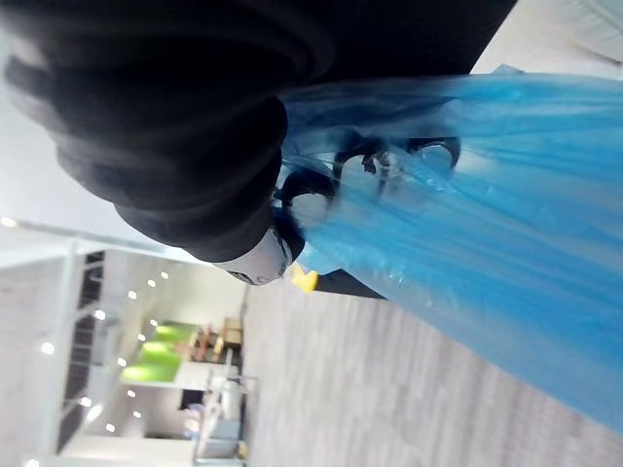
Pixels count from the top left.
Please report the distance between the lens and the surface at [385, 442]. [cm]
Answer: It's roughly 123 centimeters from the lens.
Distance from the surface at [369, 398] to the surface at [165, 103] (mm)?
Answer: Estimated: 1585 millimeters.
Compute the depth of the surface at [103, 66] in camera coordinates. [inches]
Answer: I'd estimate 4 inches.
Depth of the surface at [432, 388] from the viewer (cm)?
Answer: I'd estimate 103 centimeters.
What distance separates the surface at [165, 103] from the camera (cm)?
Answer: 11 centimeters, roughly.
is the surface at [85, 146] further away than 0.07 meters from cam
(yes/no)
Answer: yes
